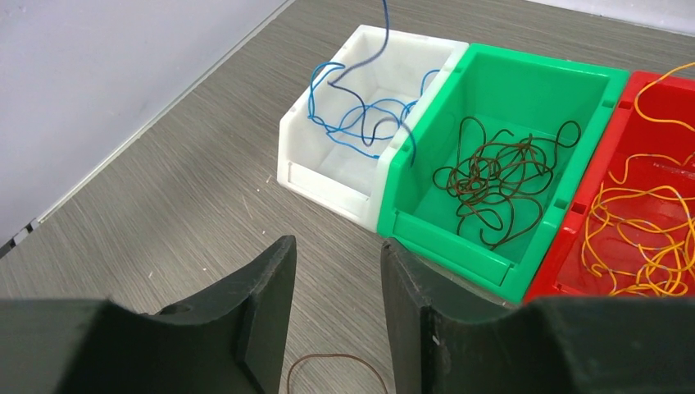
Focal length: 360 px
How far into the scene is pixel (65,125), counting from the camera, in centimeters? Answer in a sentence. The z-distance from the camera to pixel (65,125) is 52.9 centimeters.
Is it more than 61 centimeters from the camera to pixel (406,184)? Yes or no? No
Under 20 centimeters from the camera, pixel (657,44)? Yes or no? No
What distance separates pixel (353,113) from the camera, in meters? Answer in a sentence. The distance between the lens and pixel (353,113) is 0.406 meters.
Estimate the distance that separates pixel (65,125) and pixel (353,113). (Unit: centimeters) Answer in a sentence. The vector from pixel (65,125) to pixel (353,113) has a length of 44.8 centimeters.
